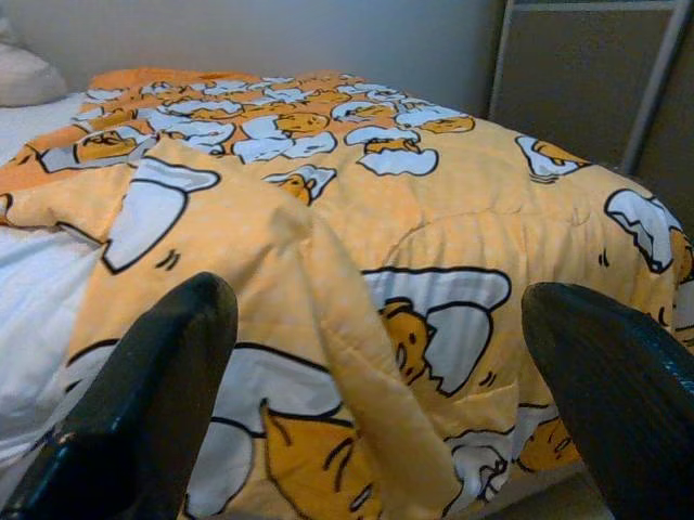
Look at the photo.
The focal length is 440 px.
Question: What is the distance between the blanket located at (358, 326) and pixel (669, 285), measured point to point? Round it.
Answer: It comes to 43 cm.

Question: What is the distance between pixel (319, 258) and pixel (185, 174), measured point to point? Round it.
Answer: It comes to 19 cm.

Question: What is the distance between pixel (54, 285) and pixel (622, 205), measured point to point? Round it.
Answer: It comes to 66 cm.

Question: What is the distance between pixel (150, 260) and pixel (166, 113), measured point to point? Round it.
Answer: It comes to 68 cm.

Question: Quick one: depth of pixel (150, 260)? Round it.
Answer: Close to 40 cm.

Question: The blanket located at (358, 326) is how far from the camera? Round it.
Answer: Somewhere near 40 cm.

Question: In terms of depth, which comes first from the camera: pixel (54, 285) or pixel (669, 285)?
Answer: I'd say pixel (54, 285).

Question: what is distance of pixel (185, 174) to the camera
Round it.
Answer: It's about 48 cm away.

